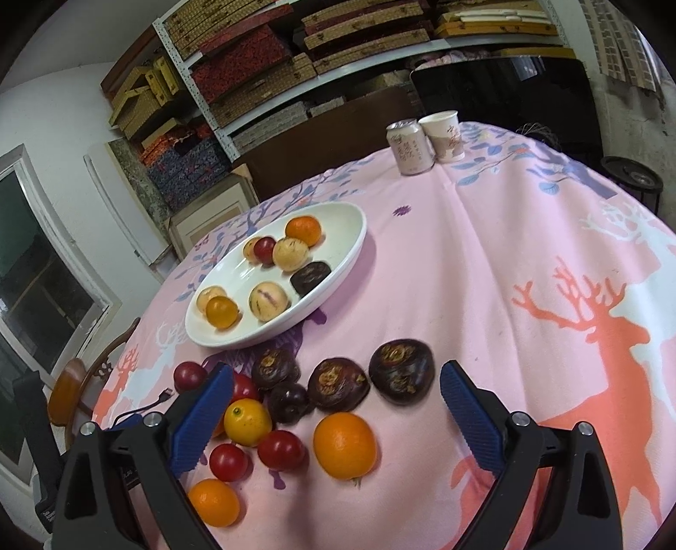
* **3D dist the orange kumquat at (x=345, y=447) to the spot at (x=233, y=410):** 85 millimeters
* **the orange kumquat at (x=345, y=447) z-depth:** 116 millimeters
* **estimated depth of the spot at (x=215, y=400):** 88 millimeters
* **nearer to lens (the spot at (x=342, y=334) / the spot at (x=344, y=188)):** the spot at (x=342, y=334)
* **d_depth(the spot at (x=292, y=356), the spot at (x=503, y=381)):** 88 millimeters
* **camera range to the spot at (x=233, y=410):** 155 millimeters
